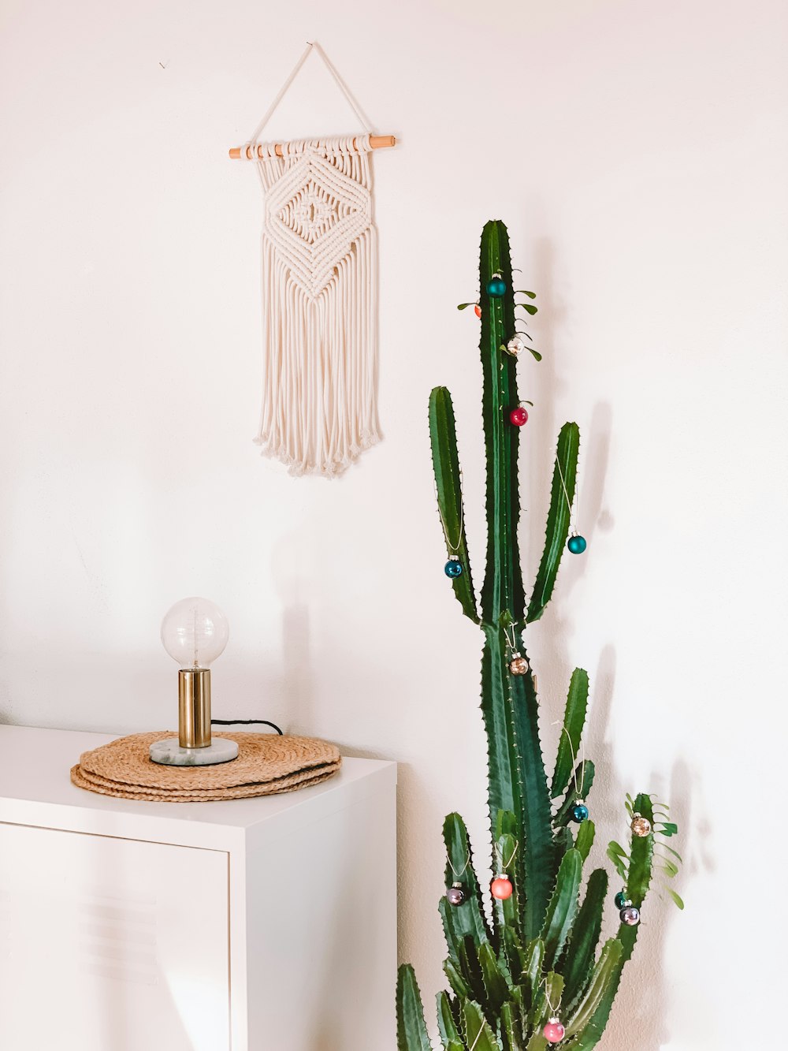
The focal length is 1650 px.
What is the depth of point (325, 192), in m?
2.514
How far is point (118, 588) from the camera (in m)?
2.713
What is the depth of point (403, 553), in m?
2.497
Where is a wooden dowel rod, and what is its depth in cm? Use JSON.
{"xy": [373, 143], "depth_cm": 247.2}
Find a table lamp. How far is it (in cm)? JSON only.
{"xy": [195, 684], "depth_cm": 233.6}
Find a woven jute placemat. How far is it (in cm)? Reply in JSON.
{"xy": [206, 781], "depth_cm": 222.5}
